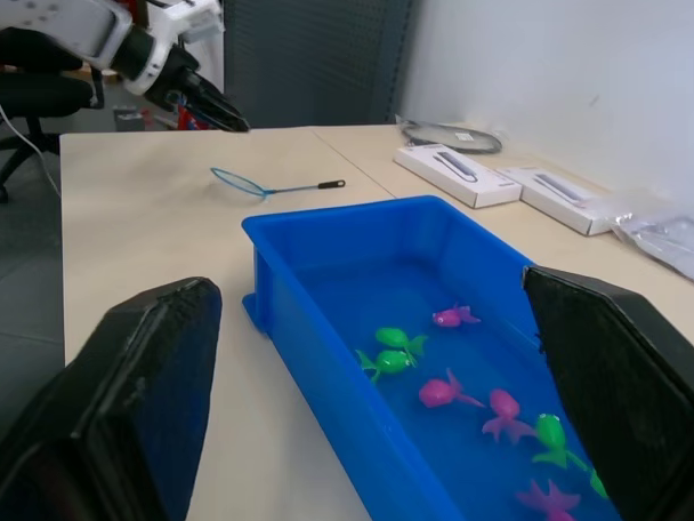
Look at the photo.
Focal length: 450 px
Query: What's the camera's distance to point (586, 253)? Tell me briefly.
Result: The distance from the camera to point (586, 253) is 55.4 centimetres.
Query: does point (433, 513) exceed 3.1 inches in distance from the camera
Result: Yes
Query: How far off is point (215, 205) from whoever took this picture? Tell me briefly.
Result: Point (215, 205) appears at a camera distance of 51.4 centimetres.
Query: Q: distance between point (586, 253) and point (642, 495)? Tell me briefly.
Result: The distance separating point (586, 253) and point (642, 495) is roughly 55.5 centimetres.
